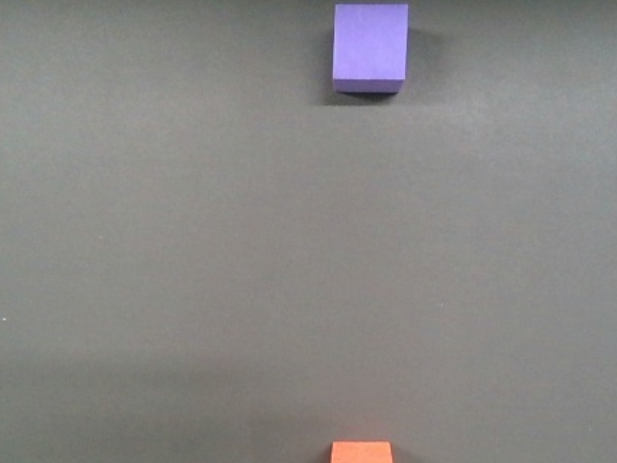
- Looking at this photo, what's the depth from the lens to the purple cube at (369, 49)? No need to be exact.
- 469 mm, roughly.
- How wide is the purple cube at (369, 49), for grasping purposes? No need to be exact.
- It measures about 61 mm.
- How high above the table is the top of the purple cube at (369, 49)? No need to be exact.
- Its top is 59 mm up.
